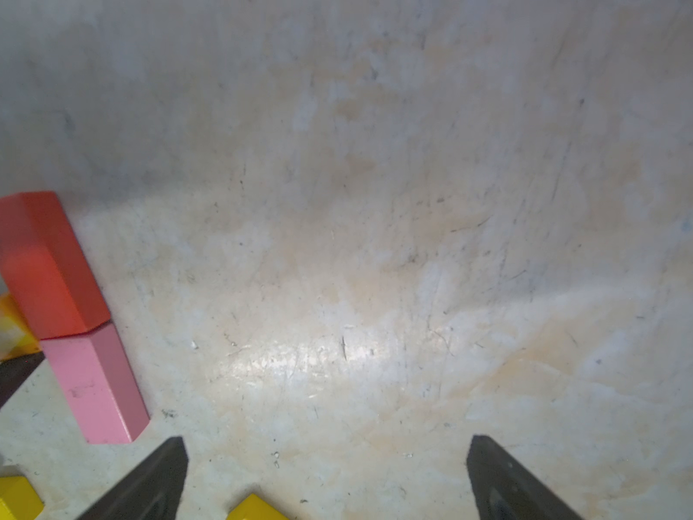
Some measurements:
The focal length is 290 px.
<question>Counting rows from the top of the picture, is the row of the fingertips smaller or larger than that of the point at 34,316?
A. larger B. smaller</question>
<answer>A</answer>
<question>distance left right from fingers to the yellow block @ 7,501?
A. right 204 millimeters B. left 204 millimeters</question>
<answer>B</answer>
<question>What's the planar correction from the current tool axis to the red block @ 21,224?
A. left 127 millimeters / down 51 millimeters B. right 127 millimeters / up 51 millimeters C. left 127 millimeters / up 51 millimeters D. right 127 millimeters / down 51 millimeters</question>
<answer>C</answer>
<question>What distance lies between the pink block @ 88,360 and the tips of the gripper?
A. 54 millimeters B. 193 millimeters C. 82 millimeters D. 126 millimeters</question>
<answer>D</answer>
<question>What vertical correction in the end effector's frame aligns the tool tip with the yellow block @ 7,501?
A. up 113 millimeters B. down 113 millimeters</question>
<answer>B</answer>
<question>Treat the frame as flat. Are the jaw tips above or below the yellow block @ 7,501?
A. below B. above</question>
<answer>B</answer>
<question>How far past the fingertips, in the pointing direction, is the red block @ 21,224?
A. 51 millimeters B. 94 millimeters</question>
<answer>A</answer>
